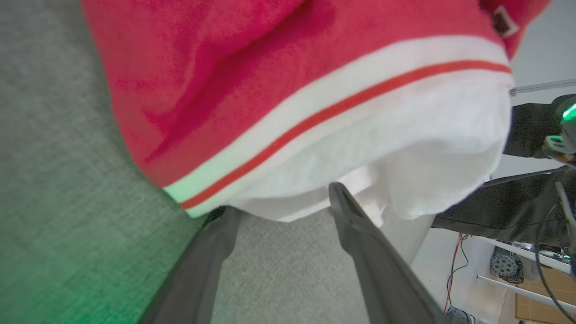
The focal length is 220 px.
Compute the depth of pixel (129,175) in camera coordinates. About 6.6 cm
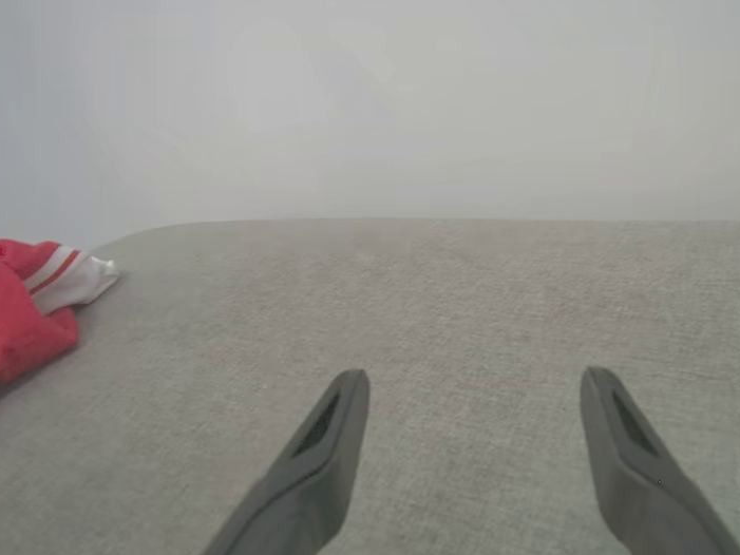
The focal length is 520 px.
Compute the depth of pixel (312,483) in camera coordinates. About 8.4 cm
